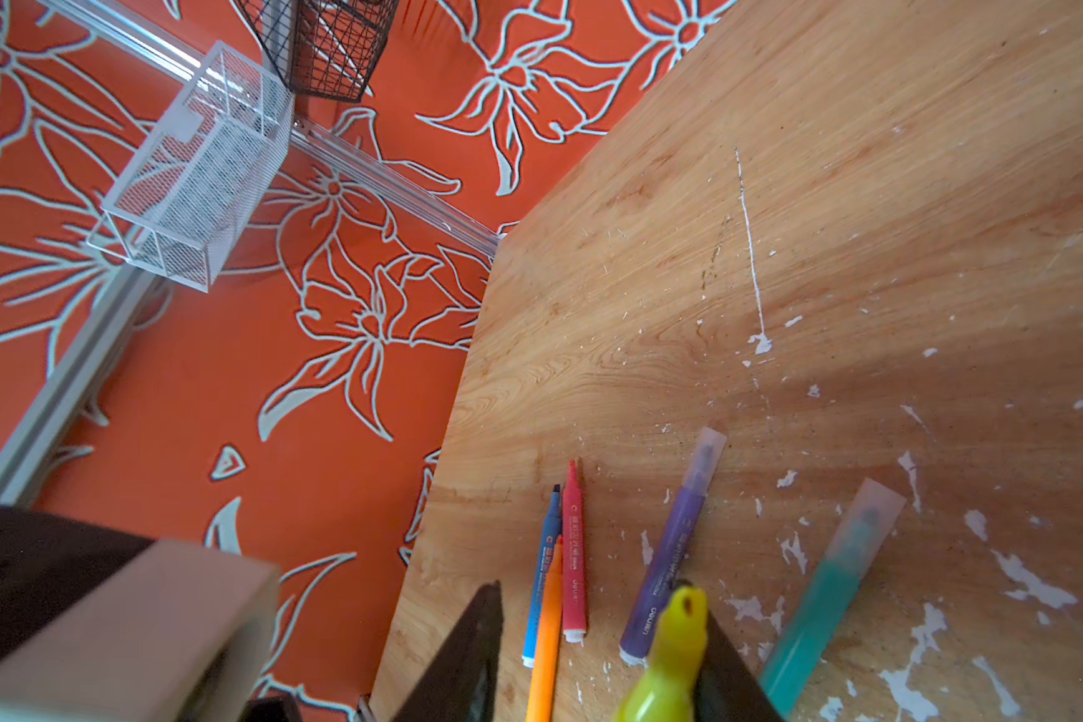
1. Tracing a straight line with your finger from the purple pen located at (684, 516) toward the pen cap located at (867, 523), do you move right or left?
Right.
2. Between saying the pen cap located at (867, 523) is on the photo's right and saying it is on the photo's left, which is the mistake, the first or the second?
The second.
